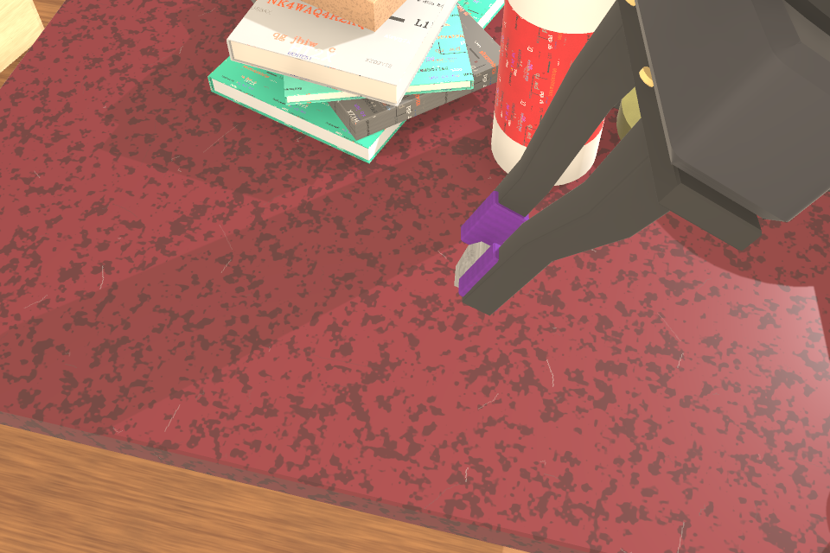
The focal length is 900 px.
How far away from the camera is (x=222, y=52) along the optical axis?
0.83 m

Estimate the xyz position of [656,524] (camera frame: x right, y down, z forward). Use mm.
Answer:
(152, 156, 570)

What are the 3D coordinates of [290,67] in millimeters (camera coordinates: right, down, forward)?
(-100, -169, 731)

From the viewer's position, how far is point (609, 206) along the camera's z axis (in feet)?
0.64

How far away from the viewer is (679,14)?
7.08 inches

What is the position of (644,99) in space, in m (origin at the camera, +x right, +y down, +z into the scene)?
(0.048, -0.037, 0.187)

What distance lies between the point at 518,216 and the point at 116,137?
0.60 metres

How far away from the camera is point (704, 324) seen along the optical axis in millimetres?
656

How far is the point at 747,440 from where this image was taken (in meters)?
0.60

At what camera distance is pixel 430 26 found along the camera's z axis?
0.74m

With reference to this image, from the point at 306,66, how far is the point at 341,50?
0.03m

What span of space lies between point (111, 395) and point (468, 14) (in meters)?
0.44

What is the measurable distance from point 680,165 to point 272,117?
646 millimetres

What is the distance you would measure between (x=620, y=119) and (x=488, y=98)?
116 mm

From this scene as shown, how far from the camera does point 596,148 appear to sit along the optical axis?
0.73m

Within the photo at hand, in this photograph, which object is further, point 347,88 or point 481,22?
point 481,22

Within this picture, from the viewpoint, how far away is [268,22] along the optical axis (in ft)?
2.43

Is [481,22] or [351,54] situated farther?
[481,22]

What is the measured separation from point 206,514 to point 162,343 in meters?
0.68

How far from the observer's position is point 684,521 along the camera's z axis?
571 mm
